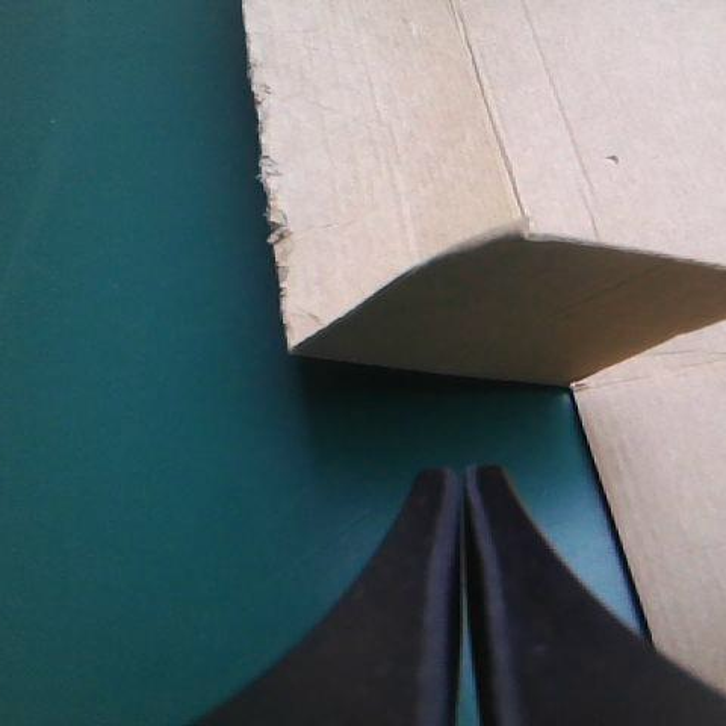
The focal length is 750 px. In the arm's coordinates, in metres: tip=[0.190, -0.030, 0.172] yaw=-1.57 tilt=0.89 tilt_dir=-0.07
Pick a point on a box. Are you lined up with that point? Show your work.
Box: at (531, 189)
Where the gripper would land if it went straight down: (433, 625)
Error right in the image: about 0.040 m
Error up in the image: about 0.157 m
Image right, in the arm's axes = (cos(yaw), sin(yaw)) = (cos(-1.57), sin(-1.57)) = (0.001, -1.000)
Image up, in the arm's axes = (-sin(yaw), cos(yaw)) = (1.000, 0.001)
Move = error right * image right + error up * image up = 0.040 * (0.001, -1.000) + 0.157 * (1.000, 0.001) = (0.157, -0.040) m
Target = tip + move = (0.190, -0.030) + (0.157, -0.040) = (0.347, -0.070) m
Length of the move = sqrt(0.157^2 + (-0.040)^2) = 0.162 m
Lined up (within 0.02 m)? 0.162 >= 0.02, so no
